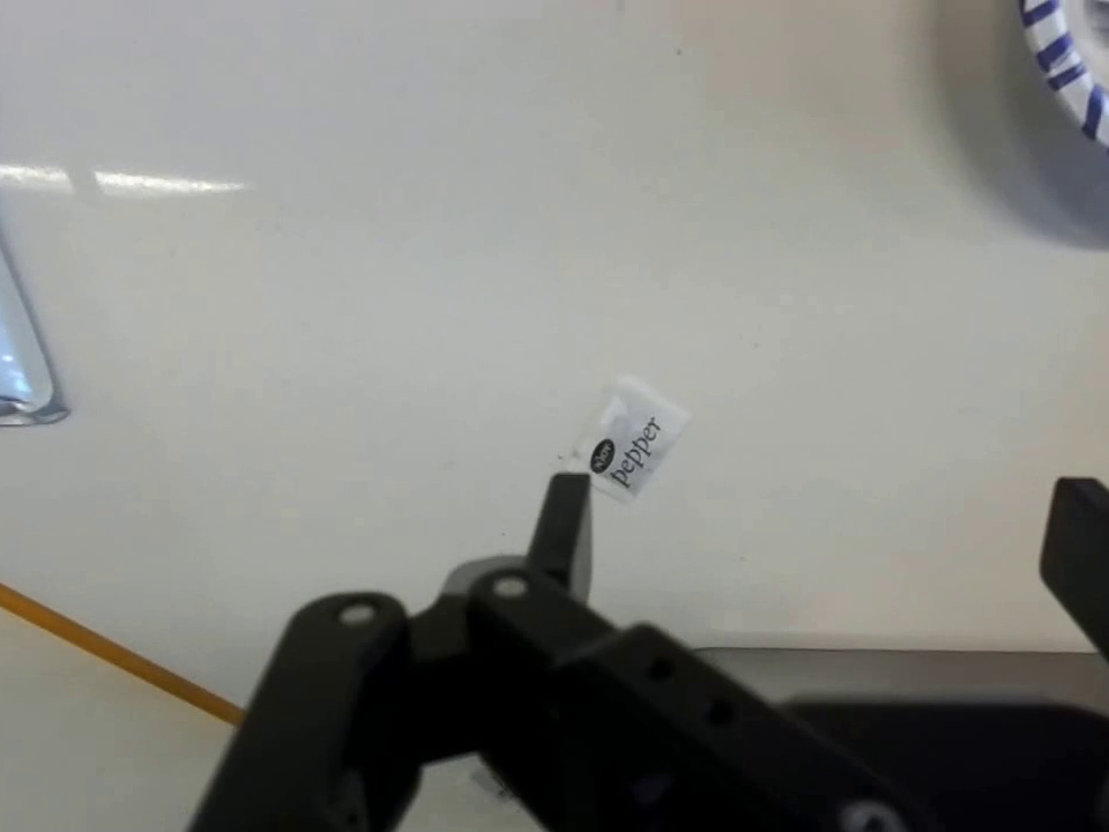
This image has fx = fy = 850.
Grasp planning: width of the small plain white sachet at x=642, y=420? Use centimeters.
Around 2.7 centimeters.
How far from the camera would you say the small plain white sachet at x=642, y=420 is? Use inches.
Around 11.3 inches.
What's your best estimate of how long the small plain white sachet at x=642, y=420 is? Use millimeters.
Around 39 millimeters.
